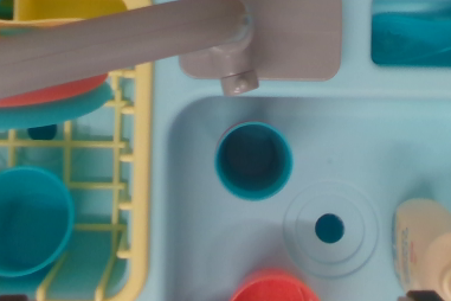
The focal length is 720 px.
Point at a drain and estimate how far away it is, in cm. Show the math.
Pixel: (328, 226)
Edge pixels: (284, 229), (378, 229)
Size in the image = 378 - 284 = 94 px
Physical size ≈ 5.8 cm
Distance from the camera = focal length × physical size / size in the image = 720 × 5.8 / 94 = 44.4 cm
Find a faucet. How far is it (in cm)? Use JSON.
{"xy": [49, 62], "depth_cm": 21.4}
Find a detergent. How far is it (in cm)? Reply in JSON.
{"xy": [432, 250], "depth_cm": 36.8}
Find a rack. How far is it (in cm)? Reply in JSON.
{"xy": [131, 161], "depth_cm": 37.6}
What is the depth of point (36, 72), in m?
0.213
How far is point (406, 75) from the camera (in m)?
0.382
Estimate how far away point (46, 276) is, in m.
0.387
